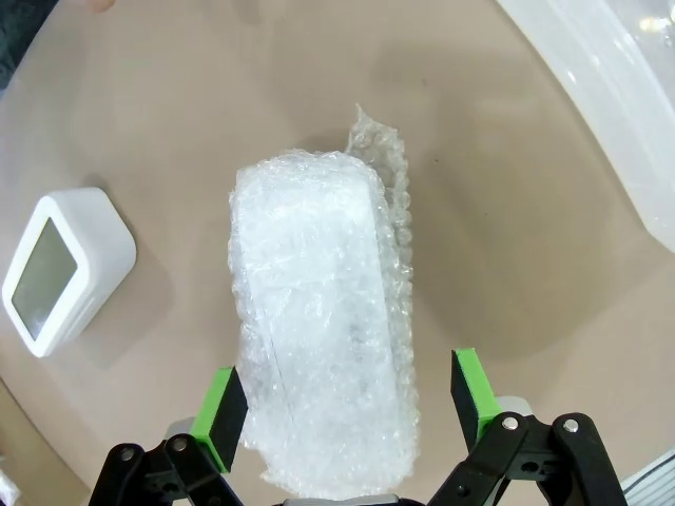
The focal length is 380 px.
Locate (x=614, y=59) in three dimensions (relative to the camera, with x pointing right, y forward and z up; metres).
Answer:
(0.150, 0.150, 0.110)

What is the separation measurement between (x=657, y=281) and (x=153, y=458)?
26.6 cm

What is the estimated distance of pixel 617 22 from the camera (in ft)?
0.474

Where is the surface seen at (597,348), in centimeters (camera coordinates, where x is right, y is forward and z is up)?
(15.8, 19.4, -5.5)

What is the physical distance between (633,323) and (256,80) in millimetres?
265

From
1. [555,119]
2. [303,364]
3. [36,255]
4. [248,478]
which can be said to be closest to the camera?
[303,364]

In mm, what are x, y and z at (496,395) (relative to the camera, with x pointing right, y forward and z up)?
(97, 215, -85)

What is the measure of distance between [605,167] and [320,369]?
0.178 meters

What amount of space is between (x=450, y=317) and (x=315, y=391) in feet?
0.329

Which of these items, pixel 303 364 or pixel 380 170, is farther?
pixel 380 170

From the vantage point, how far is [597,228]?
0.177 metres

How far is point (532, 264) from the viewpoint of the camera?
0.191 m

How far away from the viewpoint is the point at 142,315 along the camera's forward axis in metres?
0.251

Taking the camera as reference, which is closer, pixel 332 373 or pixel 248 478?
pixel 332 373

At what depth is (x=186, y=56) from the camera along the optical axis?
19.5 cm

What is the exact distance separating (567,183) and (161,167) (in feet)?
0.774

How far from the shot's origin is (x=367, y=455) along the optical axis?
14.6 centimetres

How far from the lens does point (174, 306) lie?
0.242m

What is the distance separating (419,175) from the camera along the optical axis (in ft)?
0.626

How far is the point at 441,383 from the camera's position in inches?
8.65

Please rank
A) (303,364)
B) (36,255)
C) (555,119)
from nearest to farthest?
(303,364), (555,119), (36,255)

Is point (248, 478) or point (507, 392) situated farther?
point (248, 478)

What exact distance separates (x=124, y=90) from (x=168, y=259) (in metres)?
0.119
